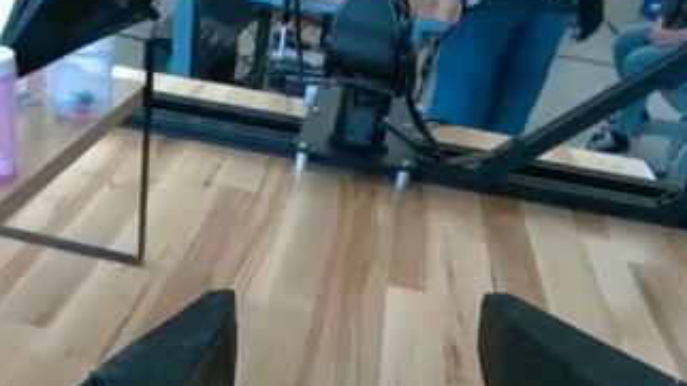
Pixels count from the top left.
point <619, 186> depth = 76.6 cm
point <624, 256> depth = 65.7 cm
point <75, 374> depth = 41.4 cm
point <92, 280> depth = 49.7 cm
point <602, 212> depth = 72.8 cm
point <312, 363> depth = 45.9 cm
